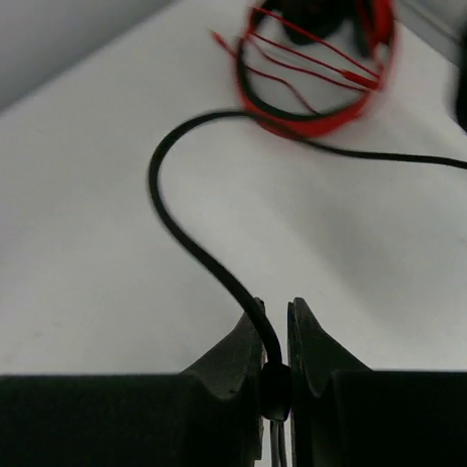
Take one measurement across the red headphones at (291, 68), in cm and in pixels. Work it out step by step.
Real size ~ 16.6 cm
Endpoints: (235, 68), (388, 68)
Size in the image = 388 - 235 = 153 px
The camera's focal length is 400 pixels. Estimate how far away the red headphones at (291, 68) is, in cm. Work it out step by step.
Depth = focal length * real size / size in the image = 400 * 16.6 / 153 = 43.4 cm
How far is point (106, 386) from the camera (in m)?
0.033
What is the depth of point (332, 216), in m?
0.416
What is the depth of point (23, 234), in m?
0.423
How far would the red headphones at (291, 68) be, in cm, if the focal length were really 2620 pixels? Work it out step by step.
Depth = focal length * real size / size in the image = 2620 * 16.6 / 153 = 284.3 cm
